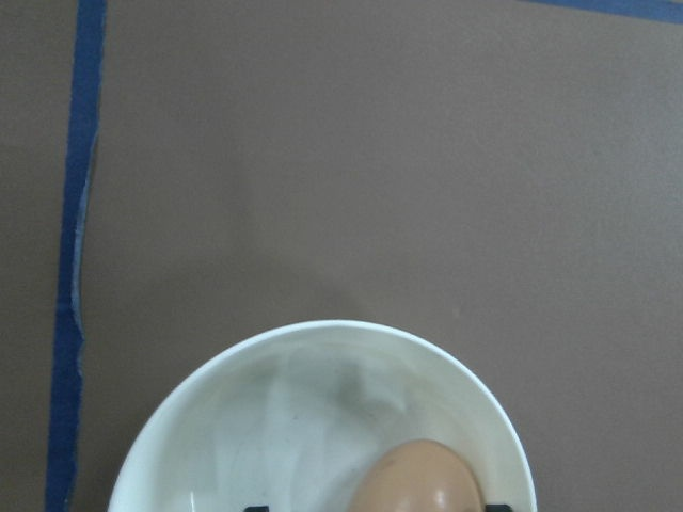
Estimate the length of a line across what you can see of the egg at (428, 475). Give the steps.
Real size ≈ 3.7 cm
Edge pixels: (365, 475), (473, 475)
Apparent size = 473 - 365 = 108 px
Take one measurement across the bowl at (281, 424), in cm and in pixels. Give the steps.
Real size ≈ 12.0 cm
Edge pixels: (152, 416), (506, 416)
Apparent size = 506 - 152 = 354 px
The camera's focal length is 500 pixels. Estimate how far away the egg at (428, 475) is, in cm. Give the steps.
Distance = focal length · real size / apparent size = 500 · 3.7 / 108 = 17.1 cm
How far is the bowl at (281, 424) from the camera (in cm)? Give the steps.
Distance = focal length · real size / apparent size = 500 · 12.0 / 354 = 16.9 cm
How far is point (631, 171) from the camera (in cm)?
21.3
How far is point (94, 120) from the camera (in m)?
0.17
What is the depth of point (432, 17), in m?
0.20
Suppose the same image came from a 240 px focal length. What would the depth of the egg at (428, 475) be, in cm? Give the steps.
Distance = focal length · real size / apparent size = 240 · 3.7 / 108 = 8.2 cm
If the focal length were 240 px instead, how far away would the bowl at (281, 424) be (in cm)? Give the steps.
Distance = focal length · real size / apparent size = 240 · 12.0 / 354 = 8.1 cm
